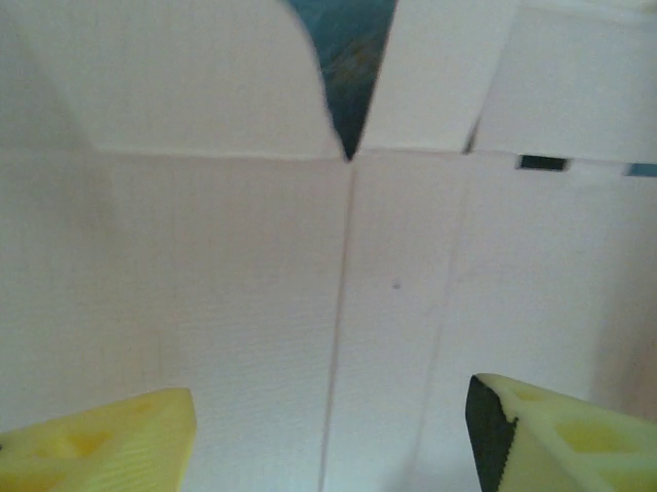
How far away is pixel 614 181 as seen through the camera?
16.6 centimetres

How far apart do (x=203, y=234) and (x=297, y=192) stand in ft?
0.093

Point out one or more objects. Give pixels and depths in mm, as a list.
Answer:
- pale card (257, 287): 118 mm

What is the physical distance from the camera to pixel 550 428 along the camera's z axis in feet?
0.223

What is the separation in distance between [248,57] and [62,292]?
0.245ft

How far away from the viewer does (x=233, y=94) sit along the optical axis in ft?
0.337

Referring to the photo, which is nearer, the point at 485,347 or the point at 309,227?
the point at 309,227

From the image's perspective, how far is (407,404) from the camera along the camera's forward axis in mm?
150

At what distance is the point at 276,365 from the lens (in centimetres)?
12.6

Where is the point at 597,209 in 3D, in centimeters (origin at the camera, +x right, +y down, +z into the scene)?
(11.4, -1.6, 16.6)

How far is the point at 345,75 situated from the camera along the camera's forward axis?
11.2 cm

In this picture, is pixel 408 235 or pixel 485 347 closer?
pixel 408 235

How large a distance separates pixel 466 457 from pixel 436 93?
0.147 m

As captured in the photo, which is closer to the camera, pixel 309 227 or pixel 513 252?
pixel 309 227

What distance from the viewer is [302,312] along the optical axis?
0.412 ft

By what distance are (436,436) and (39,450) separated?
0.138m

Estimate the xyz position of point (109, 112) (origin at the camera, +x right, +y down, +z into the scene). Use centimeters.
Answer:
(-5.0, -3.1, 9.3)

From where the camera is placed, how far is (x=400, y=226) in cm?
13.2
